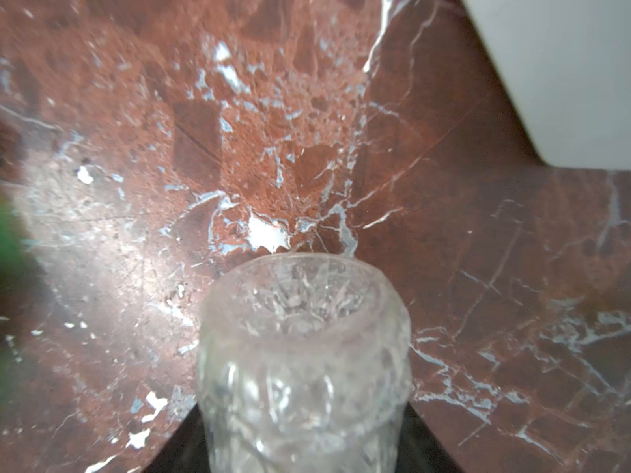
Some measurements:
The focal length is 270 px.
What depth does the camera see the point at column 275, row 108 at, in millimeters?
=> 111 mm
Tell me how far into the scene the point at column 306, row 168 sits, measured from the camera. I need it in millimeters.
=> 118 mm
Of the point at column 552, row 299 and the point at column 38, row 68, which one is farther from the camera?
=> the point at column 552, row 299
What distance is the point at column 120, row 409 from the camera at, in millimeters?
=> 129 mm
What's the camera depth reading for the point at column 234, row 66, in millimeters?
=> 105 mm
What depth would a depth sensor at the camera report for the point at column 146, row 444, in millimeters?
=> 136 mm
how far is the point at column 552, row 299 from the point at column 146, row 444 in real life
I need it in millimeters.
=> 232 mm
